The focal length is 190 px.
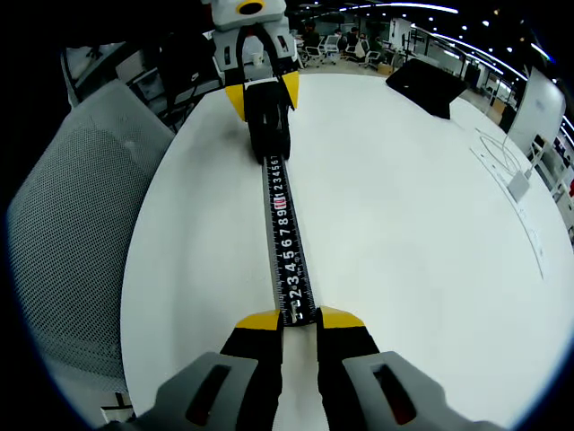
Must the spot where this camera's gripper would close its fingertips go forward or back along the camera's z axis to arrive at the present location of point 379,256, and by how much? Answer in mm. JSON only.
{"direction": "forward", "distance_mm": 20}

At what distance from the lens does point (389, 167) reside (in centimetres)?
20.4

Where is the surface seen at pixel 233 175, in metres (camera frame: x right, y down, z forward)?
(-0.071, -0.052, 0.209)

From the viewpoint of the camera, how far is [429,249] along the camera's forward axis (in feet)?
0.471

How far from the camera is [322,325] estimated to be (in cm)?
8.4

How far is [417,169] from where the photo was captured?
0.202 meters

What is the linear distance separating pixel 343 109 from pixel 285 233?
0.274 meters

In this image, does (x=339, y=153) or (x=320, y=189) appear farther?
(x=339, y=153)

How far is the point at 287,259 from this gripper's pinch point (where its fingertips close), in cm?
3.7

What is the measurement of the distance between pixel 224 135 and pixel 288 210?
19.7 centimetres

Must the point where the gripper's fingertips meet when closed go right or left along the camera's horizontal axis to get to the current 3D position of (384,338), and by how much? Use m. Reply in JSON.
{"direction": "right", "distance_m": 0.061}

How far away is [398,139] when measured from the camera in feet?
0.787

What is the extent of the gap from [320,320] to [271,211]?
101 mm

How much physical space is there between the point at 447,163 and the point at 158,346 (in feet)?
1.356

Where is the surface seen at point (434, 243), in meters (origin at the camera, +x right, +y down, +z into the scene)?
(0.134, 0.022, 0.146)

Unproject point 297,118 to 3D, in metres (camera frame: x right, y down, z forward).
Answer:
(0.004, -0.165, 0.279)

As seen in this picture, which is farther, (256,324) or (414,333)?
(414,333)

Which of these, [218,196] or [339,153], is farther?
[339,153]

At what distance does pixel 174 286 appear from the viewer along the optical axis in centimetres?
13.8

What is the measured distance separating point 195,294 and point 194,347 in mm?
46

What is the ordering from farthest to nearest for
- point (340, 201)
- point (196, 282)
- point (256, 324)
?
point (340, 201)
point (196, 282)
point (256, 324)

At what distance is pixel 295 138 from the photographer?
0.799 feet

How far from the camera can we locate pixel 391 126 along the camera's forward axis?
0.867ft

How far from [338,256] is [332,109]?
273 mm

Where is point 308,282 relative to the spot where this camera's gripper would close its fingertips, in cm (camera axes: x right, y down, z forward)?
(0.5, -1.8, 0.4)

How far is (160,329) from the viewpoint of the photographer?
0.377 feet

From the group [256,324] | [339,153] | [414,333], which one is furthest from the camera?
[339,153]
